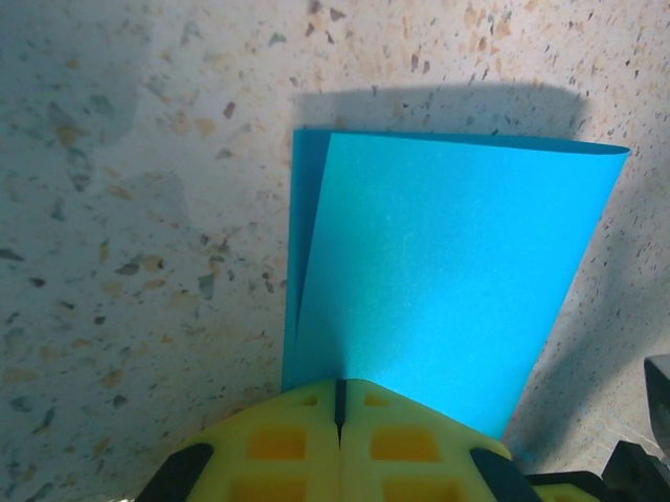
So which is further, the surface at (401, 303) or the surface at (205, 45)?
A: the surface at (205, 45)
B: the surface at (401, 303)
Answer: B
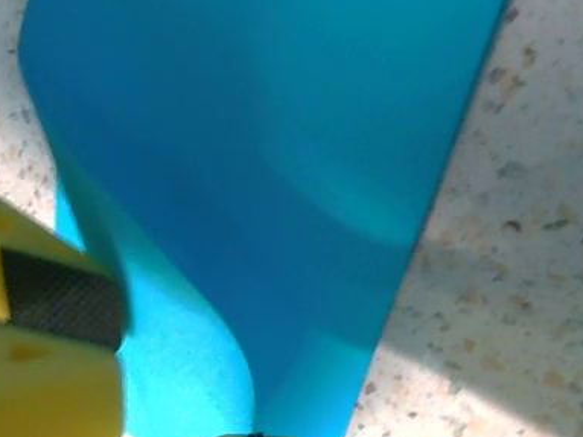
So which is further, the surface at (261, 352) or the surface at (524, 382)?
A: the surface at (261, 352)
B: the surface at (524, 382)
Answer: A
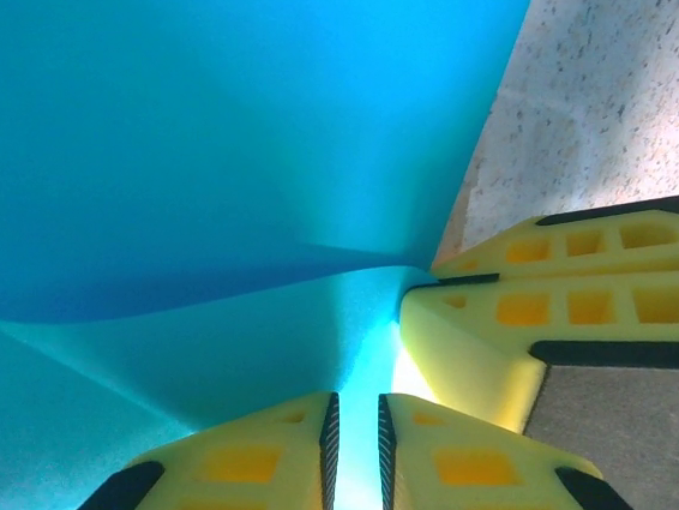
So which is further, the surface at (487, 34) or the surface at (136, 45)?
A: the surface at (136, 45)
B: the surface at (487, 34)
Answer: B
